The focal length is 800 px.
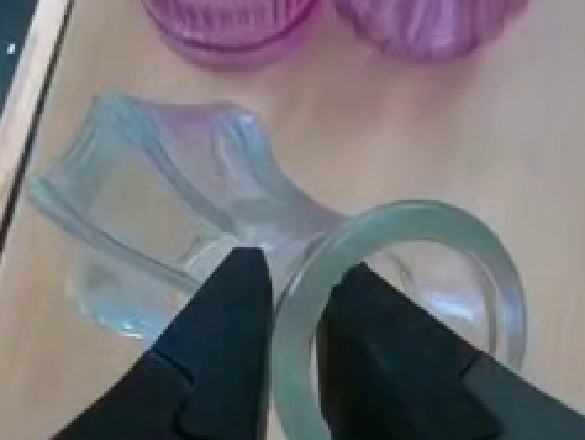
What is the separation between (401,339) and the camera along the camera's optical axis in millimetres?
80

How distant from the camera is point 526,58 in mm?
269

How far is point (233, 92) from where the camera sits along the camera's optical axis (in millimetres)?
269

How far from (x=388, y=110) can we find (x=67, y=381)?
0.14m

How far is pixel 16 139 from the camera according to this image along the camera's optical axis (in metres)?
0.41

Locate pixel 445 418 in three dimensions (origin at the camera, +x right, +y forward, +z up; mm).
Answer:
(12, 66, -16)

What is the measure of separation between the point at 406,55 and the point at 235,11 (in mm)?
54

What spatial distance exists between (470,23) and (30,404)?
0.17m

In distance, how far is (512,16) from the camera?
9.11 inches

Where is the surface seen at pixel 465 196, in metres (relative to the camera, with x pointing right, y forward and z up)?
(0.054, 0.260, 0.008)

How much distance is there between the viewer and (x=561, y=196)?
26.0cm

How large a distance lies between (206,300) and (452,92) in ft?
0.64

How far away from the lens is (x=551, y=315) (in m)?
0.25

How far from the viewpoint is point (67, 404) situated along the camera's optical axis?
9.82 inches

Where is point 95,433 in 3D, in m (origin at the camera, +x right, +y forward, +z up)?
(-0.015, 0.061, -0.016)

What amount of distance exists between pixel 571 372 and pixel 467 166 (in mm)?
69

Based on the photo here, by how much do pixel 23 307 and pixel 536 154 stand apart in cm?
17.2

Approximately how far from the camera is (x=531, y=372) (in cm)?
24.9
